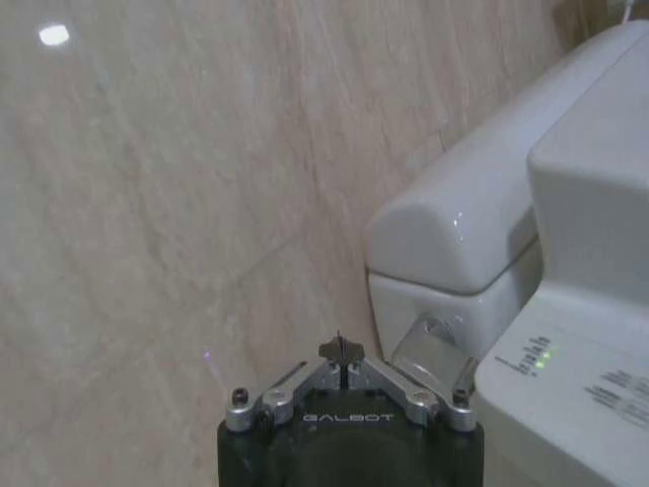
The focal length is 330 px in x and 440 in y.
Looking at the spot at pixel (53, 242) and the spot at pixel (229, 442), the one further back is the spot at pixel (53, 242).
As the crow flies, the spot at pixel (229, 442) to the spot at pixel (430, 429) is 72 millimetres.
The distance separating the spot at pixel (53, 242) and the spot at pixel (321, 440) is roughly 328 millimetres.
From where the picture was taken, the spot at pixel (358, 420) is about 122 millimetres away.
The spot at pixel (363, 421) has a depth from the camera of 122 millimetres.
